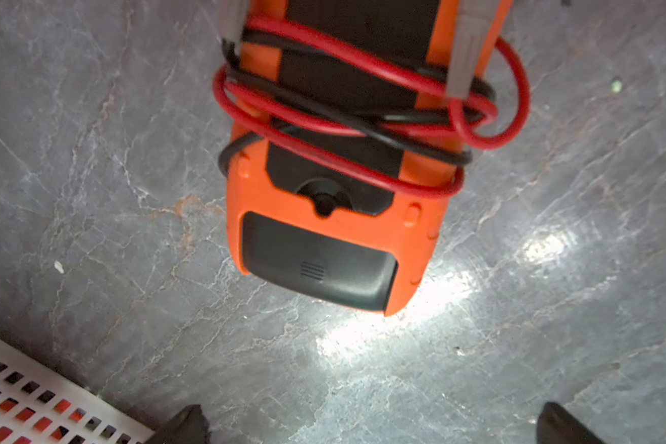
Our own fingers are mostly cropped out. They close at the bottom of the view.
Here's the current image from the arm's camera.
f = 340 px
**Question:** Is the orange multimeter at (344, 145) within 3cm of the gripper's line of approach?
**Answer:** Nope

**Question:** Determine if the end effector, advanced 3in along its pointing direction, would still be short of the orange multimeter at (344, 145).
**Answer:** Nope

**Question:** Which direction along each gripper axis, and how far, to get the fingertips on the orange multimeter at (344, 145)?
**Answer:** Left: 0.8cm, up: 6.4cm and forward: 3.7cm

